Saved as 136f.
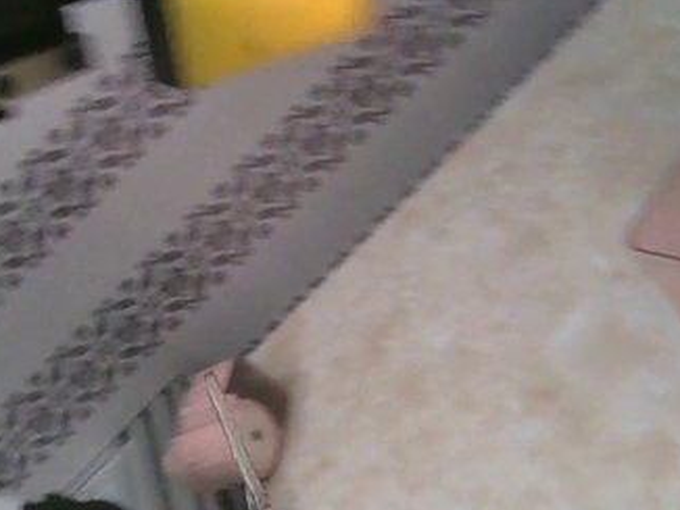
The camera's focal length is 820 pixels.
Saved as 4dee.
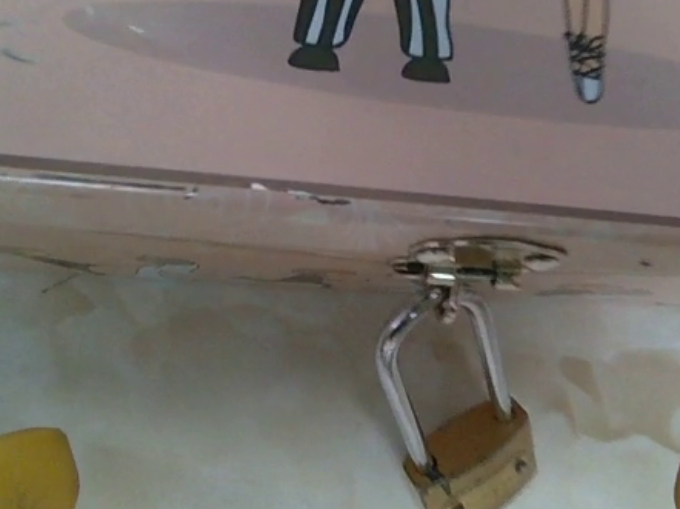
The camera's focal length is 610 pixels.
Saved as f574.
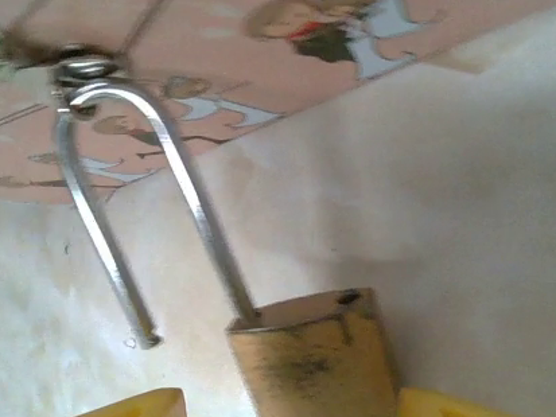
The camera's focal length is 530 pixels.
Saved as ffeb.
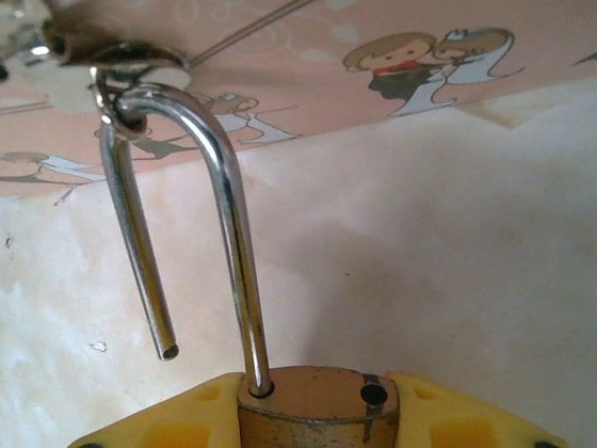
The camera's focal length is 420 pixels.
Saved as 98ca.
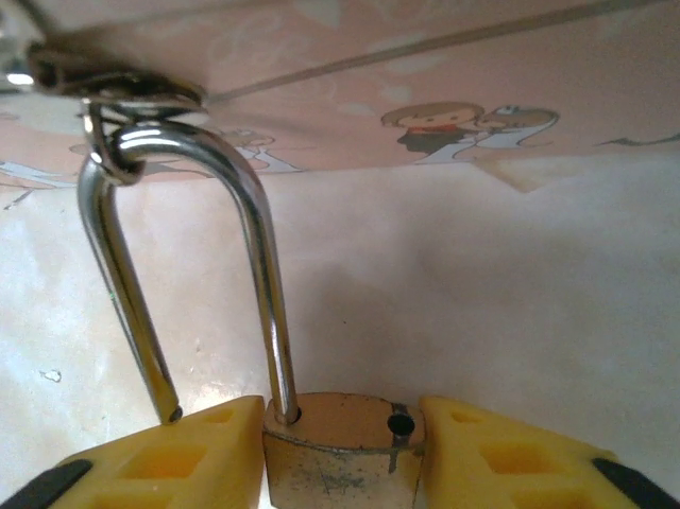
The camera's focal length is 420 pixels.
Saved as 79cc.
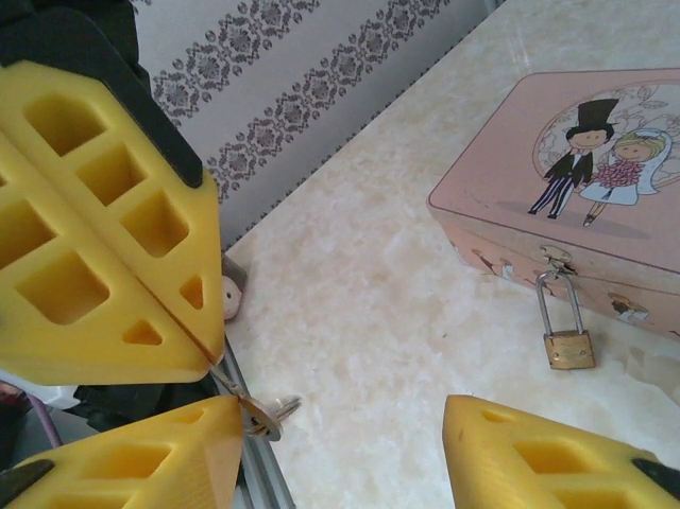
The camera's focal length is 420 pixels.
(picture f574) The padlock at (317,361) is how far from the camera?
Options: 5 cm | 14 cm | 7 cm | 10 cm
10 cm
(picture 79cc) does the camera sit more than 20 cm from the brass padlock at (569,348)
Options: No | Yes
Yes
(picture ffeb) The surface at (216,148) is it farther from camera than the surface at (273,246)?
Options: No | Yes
No
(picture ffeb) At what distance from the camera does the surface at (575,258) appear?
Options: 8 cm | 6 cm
8 cm
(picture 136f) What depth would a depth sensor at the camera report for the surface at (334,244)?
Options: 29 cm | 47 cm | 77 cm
77 cm
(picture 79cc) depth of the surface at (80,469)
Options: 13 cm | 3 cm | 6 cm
6 cm
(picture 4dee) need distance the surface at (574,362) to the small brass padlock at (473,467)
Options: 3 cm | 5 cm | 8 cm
5 cm
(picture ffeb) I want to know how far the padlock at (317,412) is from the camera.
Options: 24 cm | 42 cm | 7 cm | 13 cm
7 cm
